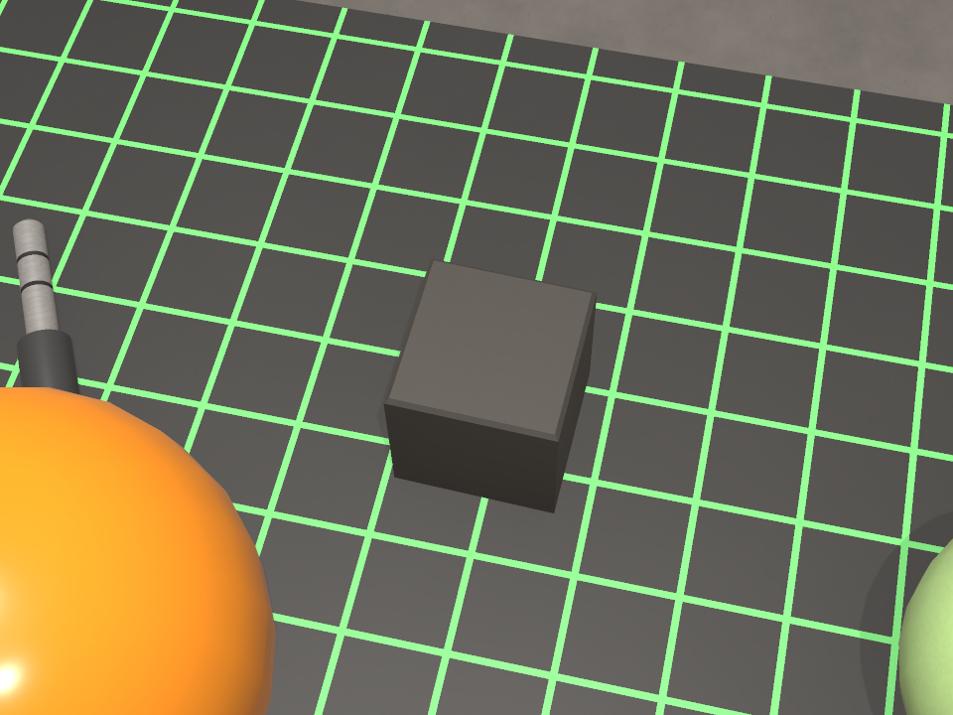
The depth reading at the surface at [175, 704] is 21.5 cm.
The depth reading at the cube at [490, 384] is 27.3 cm.
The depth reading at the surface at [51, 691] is 20.5 cm.
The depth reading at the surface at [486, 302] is 28.1 cm.
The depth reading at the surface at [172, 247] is 32.7 cm.
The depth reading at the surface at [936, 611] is 24.1 cm.
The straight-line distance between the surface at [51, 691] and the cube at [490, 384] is 9.8 cm.
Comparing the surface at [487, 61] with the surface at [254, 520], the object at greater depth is the surface at [487, 61].
